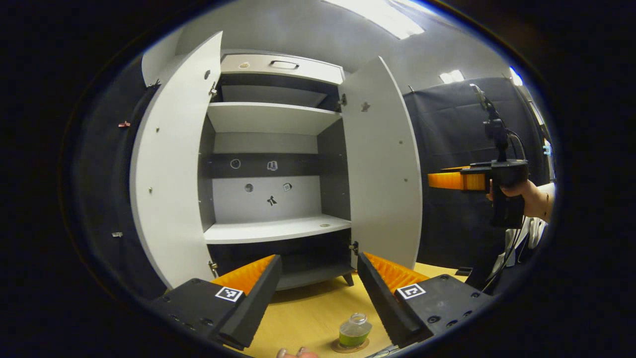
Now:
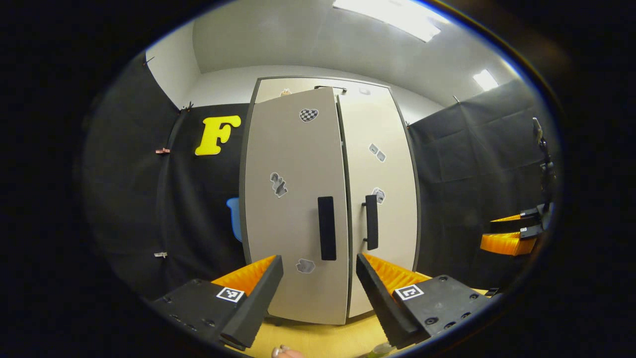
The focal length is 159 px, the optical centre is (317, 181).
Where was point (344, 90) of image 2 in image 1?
[297, 65]
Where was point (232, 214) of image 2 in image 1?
hidden
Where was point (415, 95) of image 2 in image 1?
hidden
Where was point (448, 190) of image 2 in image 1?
hidden
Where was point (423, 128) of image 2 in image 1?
hidden
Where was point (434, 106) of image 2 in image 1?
hidden
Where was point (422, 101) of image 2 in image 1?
hidden
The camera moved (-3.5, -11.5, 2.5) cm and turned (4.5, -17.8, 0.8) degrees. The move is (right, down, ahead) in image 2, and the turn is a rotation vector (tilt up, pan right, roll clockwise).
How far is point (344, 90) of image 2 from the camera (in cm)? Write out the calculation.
In image 1: (297, 65)
Lens distortion: too large to triangulate
Estimated depth ≈ 49.6 cm
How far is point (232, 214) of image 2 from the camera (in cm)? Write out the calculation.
In image 1: hidden, so can't triangulate
Estimated depth ≈ 77.7 cm
